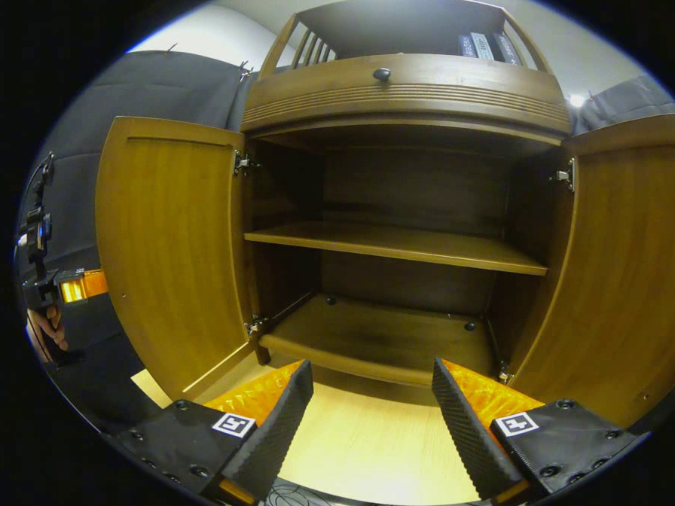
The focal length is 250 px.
Measured from the camera, pixel [413, 135] is 14.7 in away.
Measured from the camera, the brown shoe cabinet near [409, 92] is 10.1 in away.
Measured from the camera, pixel [219, 376] is 15.3 in away.
Measured from the camera, pixel [346, 401] is 16.4 in away.
Measured from the camera, pixel [189, 156] is 11.5 in away.
Measured from the camera, pixel [517, 364] is 10.8 in away.
The range from the camera to pixel [398, 184] is 23.8 in.
Pixel [453, 86] is at a depth of 9.1 in.
